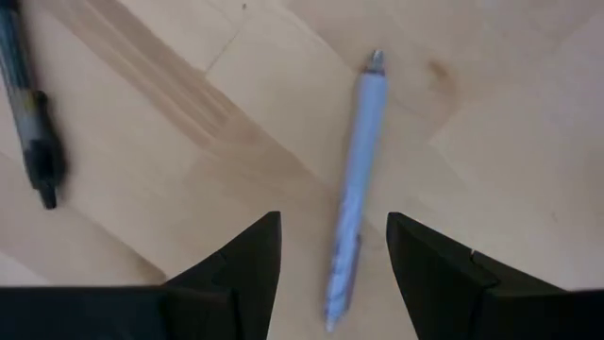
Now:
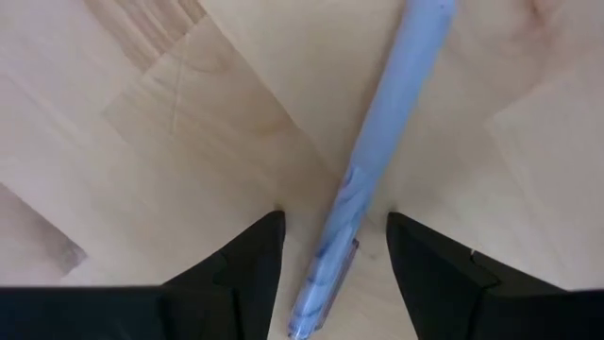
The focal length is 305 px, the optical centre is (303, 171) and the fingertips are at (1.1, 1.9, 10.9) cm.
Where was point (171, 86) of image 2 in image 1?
[222, 155]
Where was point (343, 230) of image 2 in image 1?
[348, 231]
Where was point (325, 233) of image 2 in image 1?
[336, 236]
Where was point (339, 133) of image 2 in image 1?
[334, 167]
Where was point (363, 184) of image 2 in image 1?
[356, 195]
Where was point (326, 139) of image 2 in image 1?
[326, 172]
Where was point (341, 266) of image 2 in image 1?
[352, 258]
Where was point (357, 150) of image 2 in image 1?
[347, 175]
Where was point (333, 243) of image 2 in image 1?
[343, 241]
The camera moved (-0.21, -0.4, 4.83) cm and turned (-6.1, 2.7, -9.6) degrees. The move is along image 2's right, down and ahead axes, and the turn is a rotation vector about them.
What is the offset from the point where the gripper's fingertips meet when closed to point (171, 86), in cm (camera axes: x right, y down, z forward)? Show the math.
Same point in image 1: (222, 155)
Lens distortion: small
With the camera's turn undone = (222, 155) rotated by (6.1, -2.7, 9.6) degrees = (212, 107)
Parallax in x = 212 - 171 = 41 px
Pixels from centre = 212 - 303 = -91 px
Depth = (focal length * move right - pixels from centre * move ahead) / parallax = (305 * (-0.21) - (-91) * 4.83) / 41 = (-64.05 - (-439.53)) / 41 = 375.48 / 41 = 9.2 cm
Right of the camera = (x - centre x) * depth / focal length = (171 - 303) * 9.2 / 305 = -4.0 cm
Down from the camera = (y - centre y) * depth / focal length = (86 - 171) * 9.2 / 305 = -2.6 cm
Offset = (right, down, depth) - fingertips = (-4.0, -2.6, 9.2) - (1.1, 1.9, 10.9) = (-5.1, -4.5, -1.7) cm
Between the fingers? no
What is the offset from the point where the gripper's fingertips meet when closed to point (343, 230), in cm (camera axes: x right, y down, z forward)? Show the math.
Same point in image 1: (348, 231)
Lens distortion: small
With the camera's turn undone = (348, 231) rotated by (6.1, -2.7, 9.6) degrees = (325, 203)
Parallax in y = 203 - 230 = -27 px
Pixels from centre = 203 - 171 = 32 px
Depth = (focal length * move down - pixels from centre * move ahead) / parallax = (305 * (-0.4) - 32 * 4.83) / (-27) = (-122 - 154.56) / (-27) = -276.56 / (-27) = 10.2 cm
Right of the camera = (x - centre x) * depth / focal length = (343 - 303) * 10.2 / 305 = 1.3 cm
Down from the camera = (y - centre y) * depth / focal length = (230 - 171) * 10.2 / 305 = 2.0 cm
Offset = (right, down, depth) - fingertips = (1.3, 2.0, 10.2) - (1.1, 1.9, 10.9) = (0.2, 0.1, -0.7) cm
Between the fingers? yes
